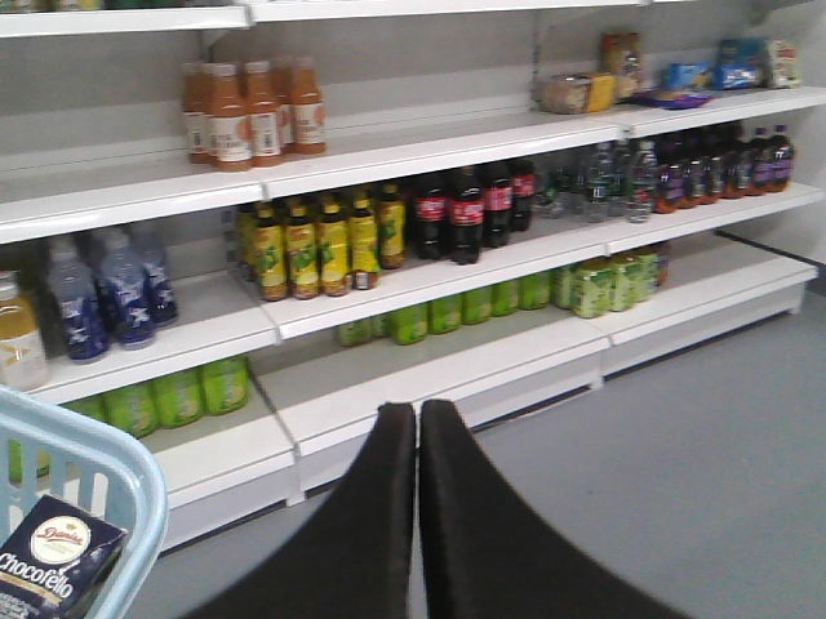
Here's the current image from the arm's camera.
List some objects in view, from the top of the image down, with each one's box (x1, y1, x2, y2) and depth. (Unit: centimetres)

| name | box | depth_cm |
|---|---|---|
| orange sauce bottle | [271, 55, 294, 152] | 131.4 |
| orange sauce bottle | [290, 57, 327, 155] | 132.8 |
| blue bottle | [101, 230, 156, 349] | 117.2 |
| blue bottle | [49, 236, 108, 364] | 113.4 |
| green can | [573, 258, 613, 319] | 173.6 |
| green can | [199, 355, 249, 415] | 140.5 |
| green can | [152, 369, 204, 428] | 136.9 |
| green can | [103, 382, 159, 438] | 132.8 |
| light blue plastic basket | [0, 386, 168, 619] | 32.5 |
| black package | [0, 495, 126, 619] | 27.6 |

